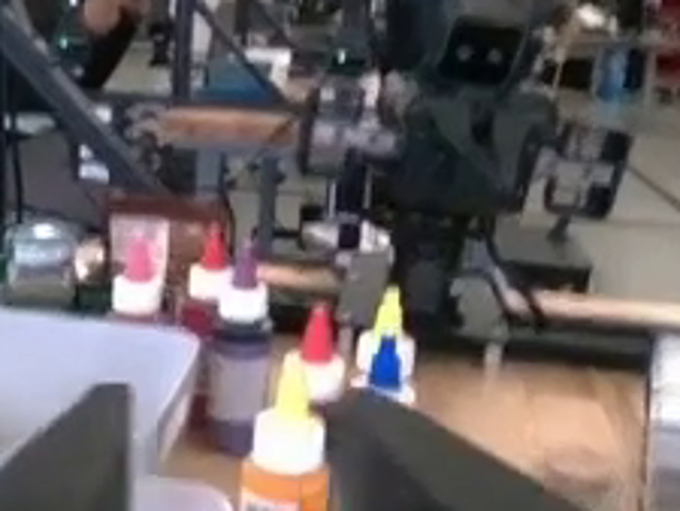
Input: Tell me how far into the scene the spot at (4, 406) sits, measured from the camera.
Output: 53.3 centimeters from the camera.
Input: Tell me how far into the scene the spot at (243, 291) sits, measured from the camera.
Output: 54.7 centimeters from the camera.
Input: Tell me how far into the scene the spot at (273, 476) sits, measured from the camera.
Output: 38.0 centimeters from the camera.
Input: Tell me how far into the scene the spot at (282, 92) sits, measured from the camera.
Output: 214.5 centimeters from the camera.
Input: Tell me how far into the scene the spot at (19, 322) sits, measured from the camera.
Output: 52.3 centimeters from the camera.
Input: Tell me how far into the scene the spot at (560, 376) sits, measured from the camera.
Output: 74.1 centimeters from the camera.
